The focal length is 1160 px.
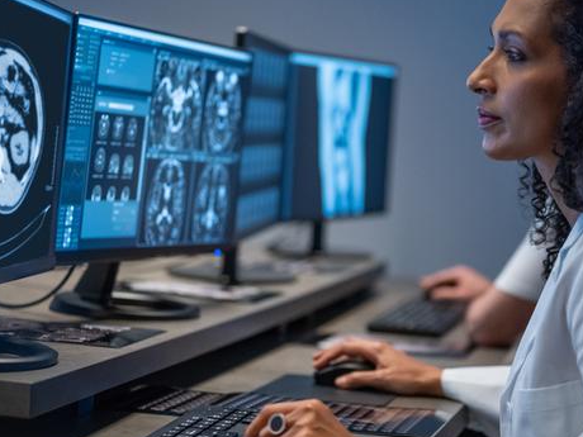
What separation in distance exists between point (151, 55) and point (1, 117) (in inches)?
18.9

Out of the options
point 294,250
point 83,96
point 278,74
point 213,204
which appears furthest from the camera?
point 294,250

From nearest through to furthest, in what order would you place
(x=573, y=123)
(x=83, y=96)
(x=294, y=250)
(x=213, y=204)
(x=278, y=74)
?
(x=573, y=123) → (x=83, y=96) → (x=213, y=204) → (x=278, y=74) → (x=294, y=250)

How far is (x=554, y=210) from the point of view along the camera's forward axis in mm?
1630

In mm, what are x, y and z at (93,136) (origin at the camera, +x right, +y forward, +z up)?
(-293, 1732, 122)

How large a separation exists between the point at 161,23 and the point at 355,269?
2.76ft

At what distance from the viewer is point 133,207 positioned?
1.88m

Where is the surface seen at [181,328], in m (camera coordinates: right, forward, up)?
(-0.17, 1.82, -0.17)

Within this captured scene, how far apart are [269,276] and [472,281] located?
1.89 ft

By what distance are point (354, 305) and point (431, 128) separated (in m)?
1.09

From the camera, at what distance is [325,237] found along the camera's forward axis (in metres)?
3.27

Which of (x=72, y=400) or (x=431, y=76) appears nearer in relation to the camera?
(x=72, y=400)

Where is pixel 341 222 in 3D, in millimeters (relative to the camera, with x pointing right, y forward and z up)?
(170, 3942, -13)

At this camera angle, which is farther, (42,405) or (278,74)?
(278,74)

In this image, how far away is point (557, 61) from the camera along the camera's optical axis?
1.40 metres

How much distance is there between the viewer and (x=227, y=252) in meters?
2.42

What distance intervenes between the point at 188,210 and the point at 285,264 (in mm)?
906

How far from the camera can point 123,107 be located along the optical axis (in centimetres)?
179

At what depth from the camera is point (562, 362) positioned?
128 cm

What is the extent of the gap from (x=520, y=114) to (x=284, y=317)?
37.2 inches

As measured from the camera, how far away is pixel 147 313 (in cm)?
188

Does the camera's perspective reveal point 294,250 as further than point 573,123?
Yes

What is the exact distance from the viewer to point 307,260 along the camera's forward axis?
3100 millimetres
